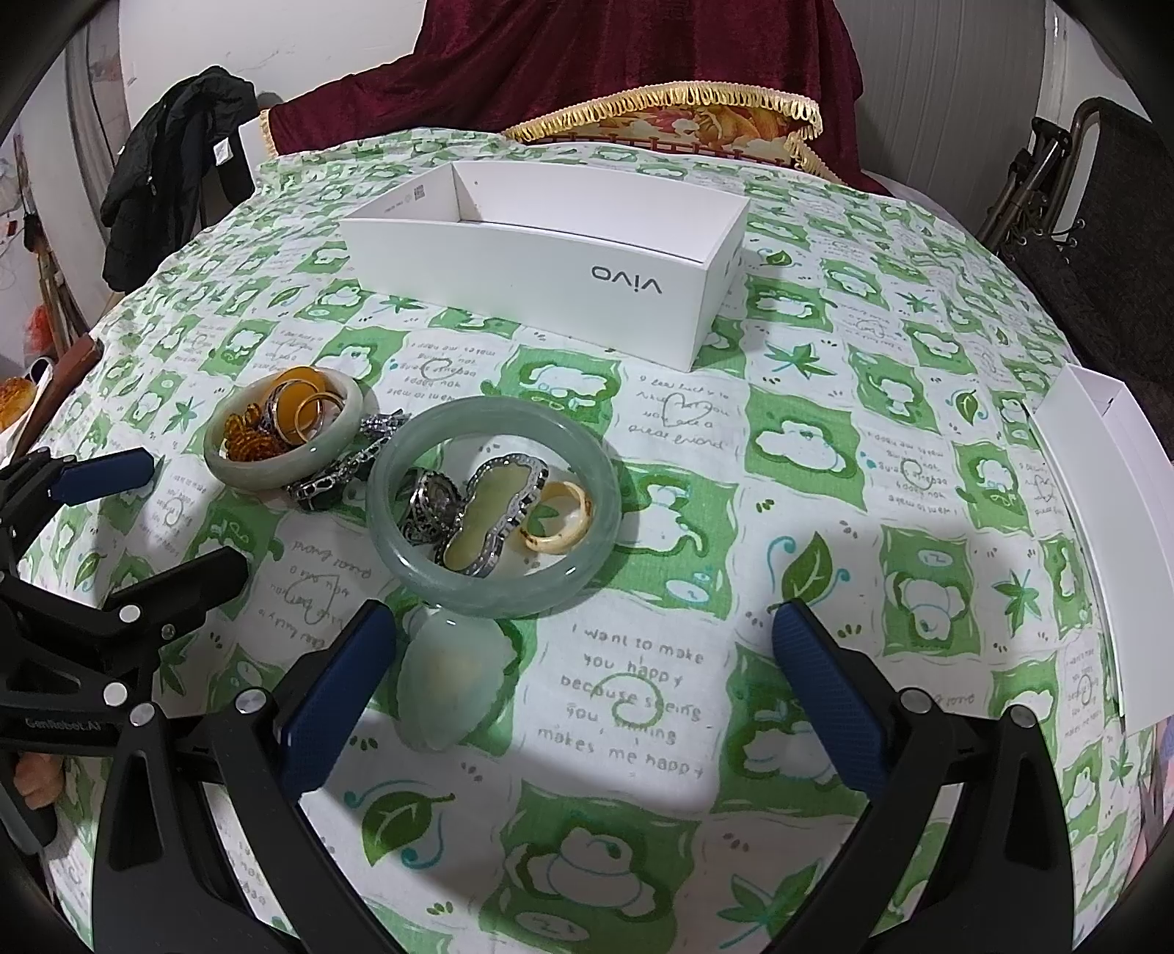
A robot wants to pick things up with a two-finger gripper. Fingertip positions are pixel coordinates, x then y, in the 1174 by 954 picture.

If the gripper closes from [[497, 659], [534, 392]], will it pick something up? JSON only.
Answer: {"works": true}

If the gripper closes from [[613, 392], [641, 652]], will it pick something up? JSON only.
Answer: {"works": false, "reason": "slips"}

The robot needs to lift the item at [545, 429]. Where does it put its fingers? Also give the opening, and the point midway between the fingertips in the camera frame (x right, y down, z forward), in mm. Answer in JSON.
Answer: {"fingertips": [[418, 630], [514, 394]], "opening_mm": 83, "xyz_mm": [-33, 4, 126]}

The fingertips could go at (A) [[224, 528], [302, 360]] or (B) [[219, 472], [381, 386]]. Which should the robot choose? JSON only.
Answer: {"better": "A", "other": "slips"}

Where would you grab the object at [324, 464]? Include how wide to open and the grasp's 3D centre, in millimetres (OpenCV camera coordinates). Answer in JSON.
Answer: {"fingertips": [[266, 517], [321, 363]], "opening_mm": 76, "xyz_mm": [-108, -19, 143]}

